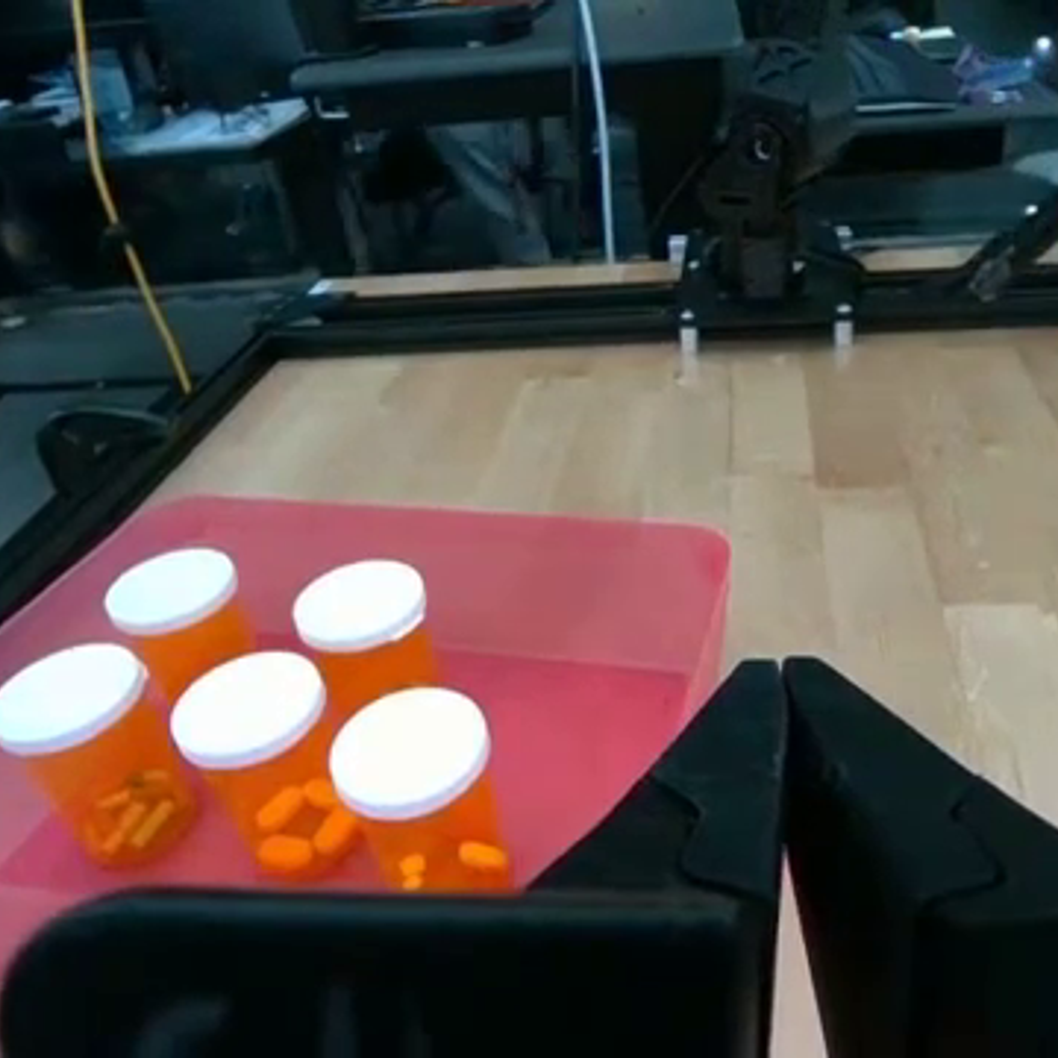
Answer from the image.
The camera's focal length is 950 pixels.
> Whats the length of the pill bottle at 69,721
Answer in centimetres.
7.8 cm
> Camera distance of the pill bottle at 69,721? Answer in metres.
0.300 m
